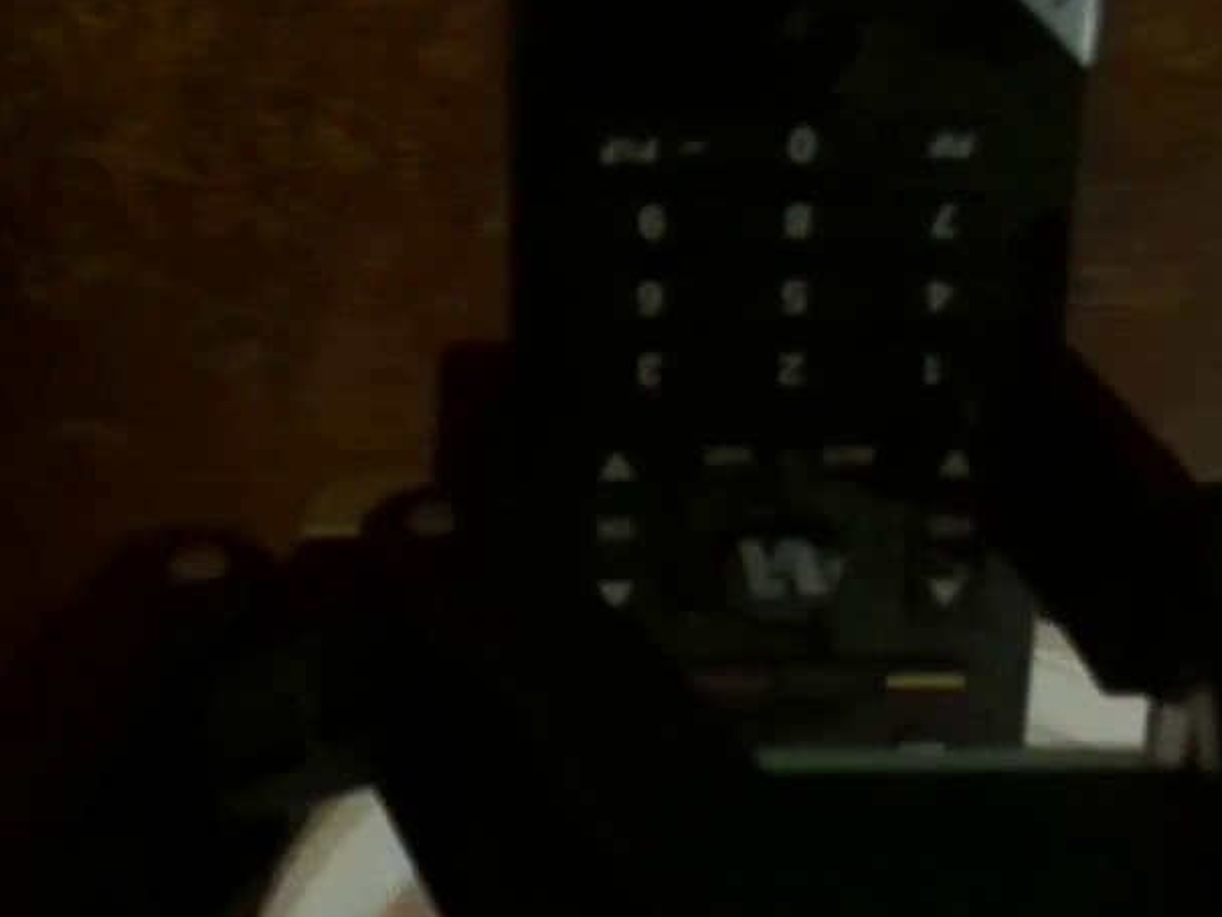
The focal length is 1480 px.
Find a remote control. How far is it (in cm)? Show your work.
Position in the image: (812, 3)
Endpoints: (513, 288), (1064, 295)
Apparent span = √((1064 - 513)² + (295 - 288)²) = 551 px
True span ≈ 5.4 cm
Depth = focal length × true span / apparent span = 1480 × 5.4 / 551 = 14.5 cm
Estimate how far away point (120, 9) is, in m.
0.331
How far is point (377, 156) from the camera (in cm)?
33.2
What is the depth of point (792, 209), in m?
0.144
